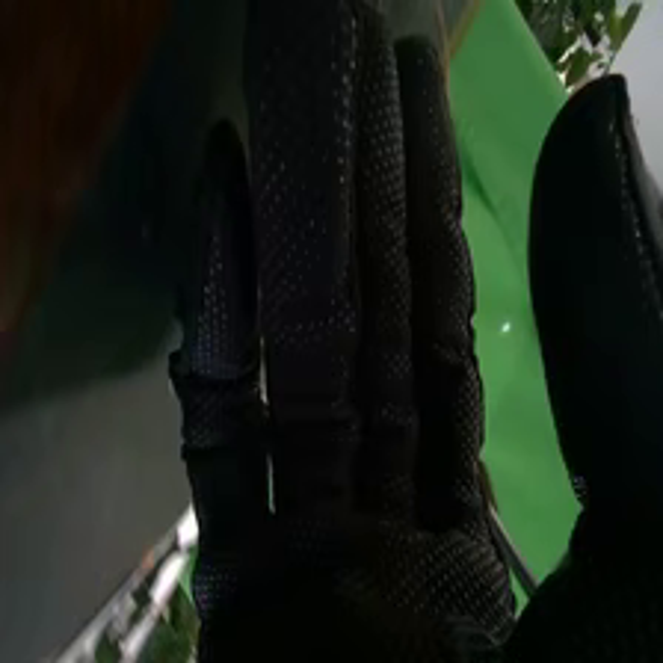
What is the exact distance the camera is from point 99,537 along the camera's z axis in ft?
0.509

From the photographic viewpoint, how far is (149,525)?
0.656ft

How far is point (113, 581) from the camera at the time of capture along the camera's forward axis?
7.59 inches
